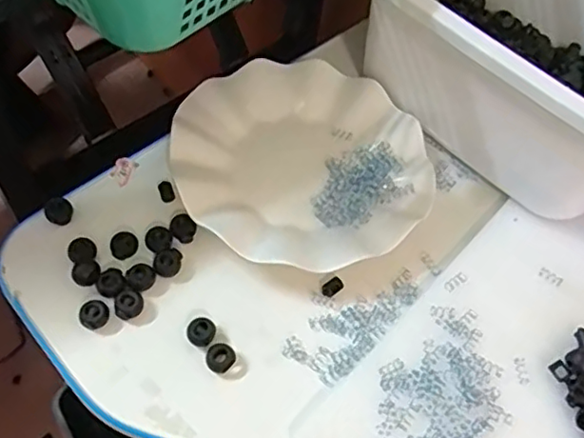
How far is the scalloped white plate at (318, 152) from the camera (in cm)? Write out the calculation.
Opposite edges: (169, 165), (432, 165)
Actual size ≈ 19.3 cm
Size in pixels = 432 − 169 = 263 px
Focal length ≈ 600 px
Depth = focal length × actual size ÷ size in pixels = 600 × 19.3 ÷ 263 = 44.0 cm
